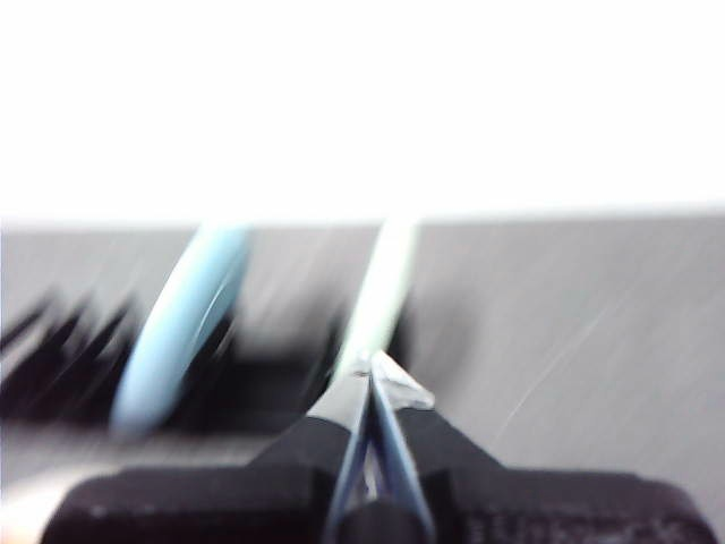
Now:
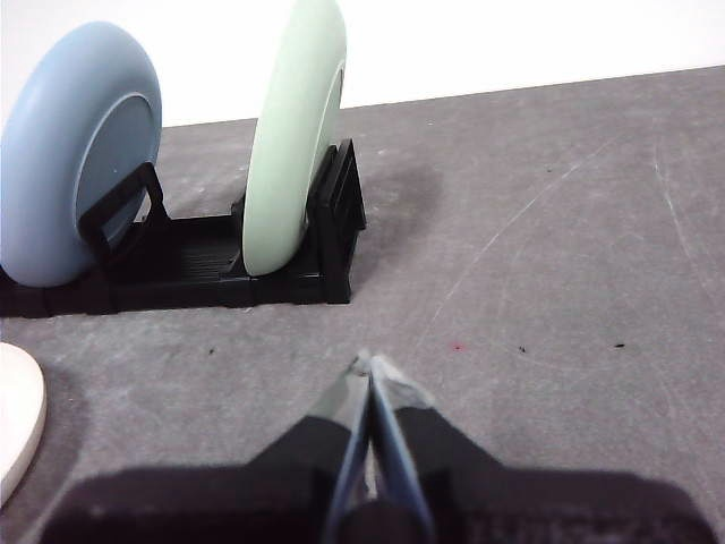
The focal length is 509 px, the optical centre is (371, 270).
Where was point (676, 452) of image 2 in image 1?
out of view
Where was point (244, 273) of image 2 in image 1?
hidden
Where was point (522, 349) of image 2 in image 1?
hidden
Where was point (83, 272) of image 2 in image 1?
[181, 401]
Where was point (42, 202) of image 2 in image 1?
[167, 367]
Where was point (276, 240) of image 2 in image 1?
hidden
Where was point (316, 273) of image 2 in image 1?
hidden
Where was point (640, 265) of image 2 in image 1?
[653, 444]
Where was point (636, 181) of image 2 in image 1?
[655, 343]
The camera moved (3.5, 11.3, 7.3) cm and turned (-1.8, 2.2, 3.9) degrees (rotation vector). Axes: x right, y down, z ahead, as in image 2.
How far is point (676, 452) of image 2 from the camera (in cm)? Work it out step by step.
Match in image 1: out of view, so can't triangulate
Depth by eye: about 23.0 cm
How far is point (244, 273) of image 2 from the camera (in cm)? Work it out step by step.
Match in image 1: hidden, so can't triangulate
Depth by eye: about 36.4 cm
